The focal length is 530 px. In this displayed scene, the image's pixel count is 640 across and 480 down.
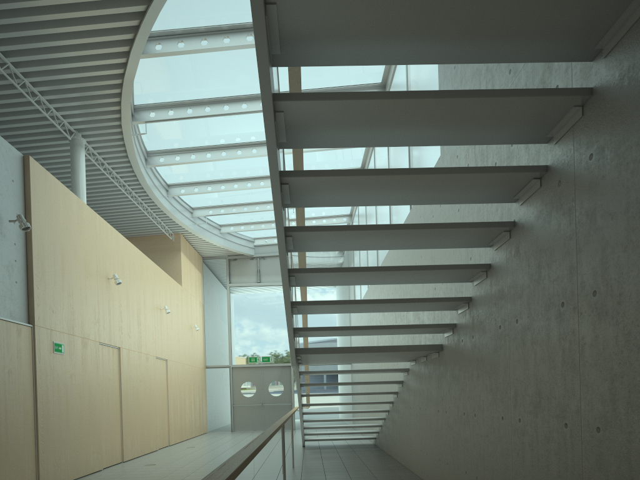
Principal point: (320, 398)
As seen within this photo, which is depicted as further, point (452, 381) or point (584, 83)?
point (452, 381)

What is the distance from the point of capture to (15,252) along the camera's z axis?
6.21m

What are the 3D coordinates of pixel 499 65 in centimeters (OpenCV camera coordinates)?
(124, -231, 368)

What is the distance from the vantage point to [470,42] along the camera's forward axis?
2.34 meters

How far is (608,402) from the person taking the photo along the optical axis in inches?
96.8

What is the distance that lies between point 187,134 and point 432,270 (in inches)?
301

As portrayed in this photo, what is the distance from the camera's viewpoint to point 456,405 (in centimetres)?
500

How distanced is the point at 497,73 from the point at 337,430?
13195mm

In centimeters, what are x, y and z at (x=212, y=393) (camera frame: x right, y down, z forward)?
(-349, -18, 1720)

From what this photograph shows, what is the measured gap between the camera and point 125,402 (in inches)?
378

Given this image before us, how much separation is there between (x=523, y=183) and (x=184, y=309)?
1225 cm

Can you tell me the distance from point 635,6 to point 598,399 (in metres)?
1.64

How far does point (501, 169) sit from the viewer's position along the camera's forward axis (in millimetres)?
2996

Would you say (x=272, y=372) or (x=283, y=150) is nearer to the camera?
(x=283, y=150)

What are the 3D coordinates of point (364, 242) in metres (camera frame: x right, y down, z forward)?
(0.31, -1.10, 3.73)

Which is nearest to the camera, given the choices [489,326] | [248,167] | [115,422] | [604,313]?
[604,313]

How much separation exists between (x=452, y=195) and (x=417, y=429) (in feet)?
13.0

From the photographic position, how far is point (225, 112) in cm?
866

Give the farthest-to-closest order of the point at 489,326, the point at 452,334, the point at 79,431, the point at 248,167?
the point at 248,167
the point at 79,431
the point at 452,334
the point at 489,326

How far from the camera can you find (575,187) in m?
2.70

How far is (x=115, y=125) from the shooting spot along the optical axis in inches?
325

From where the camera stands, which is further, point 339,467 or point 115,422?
point 115,422

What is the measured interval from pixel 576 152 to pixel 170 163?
9.35m
